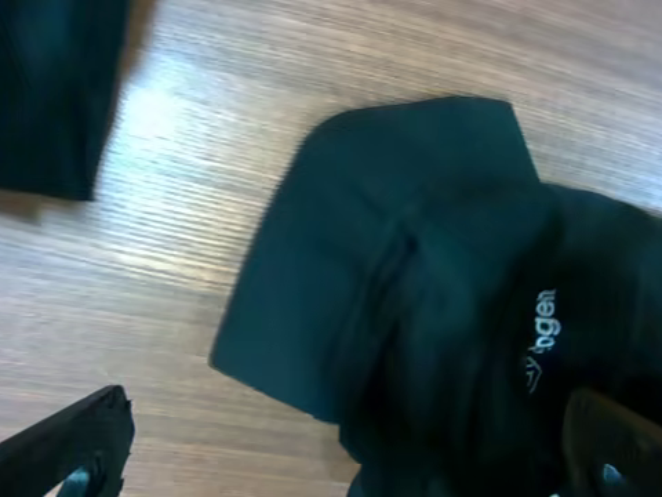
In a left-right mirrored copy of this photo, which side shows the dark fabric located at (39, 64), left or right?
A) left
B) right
B
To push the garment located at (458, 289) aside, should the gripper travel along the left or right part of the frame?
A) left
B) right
B
